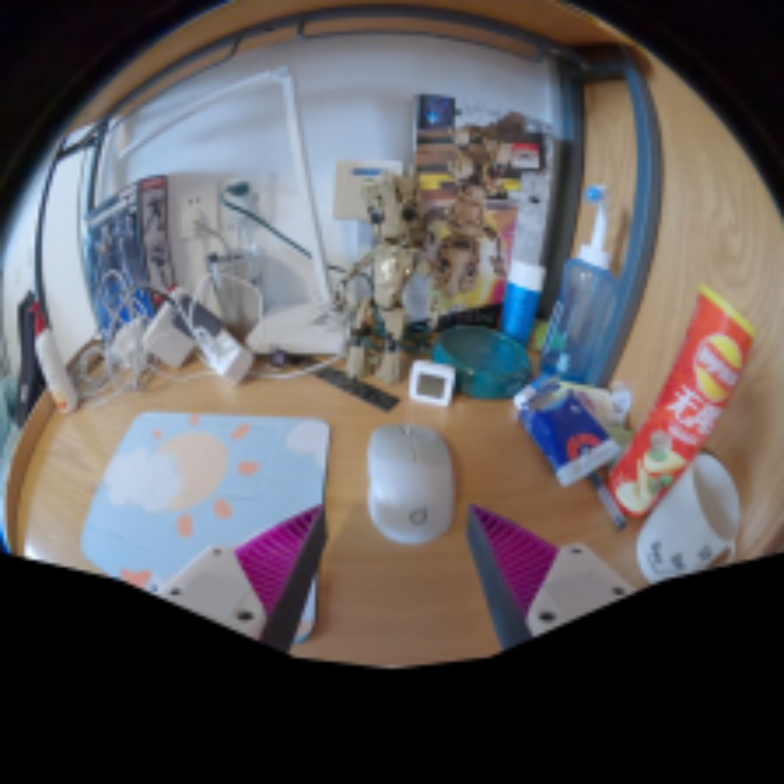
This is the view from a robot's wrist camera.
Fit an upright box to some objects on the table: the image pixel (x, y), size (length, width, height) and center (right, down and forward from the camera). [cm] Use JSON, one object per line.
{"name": "white computer mouse", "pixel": [411, 491], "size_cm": [9.6, 6.3, 3.4], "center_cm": [1.4, 6.7, 22.7]}

